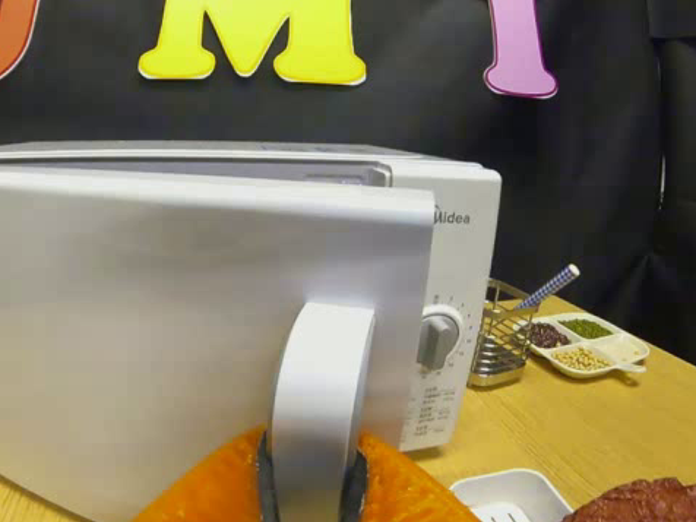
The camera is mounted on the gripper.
The photo places the white dish at pixel (509,496) at a depth of 25.8 centimetres.
The Euclidean distance from the white microwave oven at pixel (326,280) to the white dish at pixel (509,496) measures 23.8 centimetres.
The photo places the white microwave oven at pixel (326,280) at a depth of 13.7 centimetres.
Of the white vertical handle at pixel (318,396) and the point at (603,179), the more remote from the camera is the point at (603,179).
Seen from the camera, the point at (341,250) lies at a depth of 13.5 centimetres.
In camera coordinates, the point at (395,47) has a depth of 65.9 centimetres.
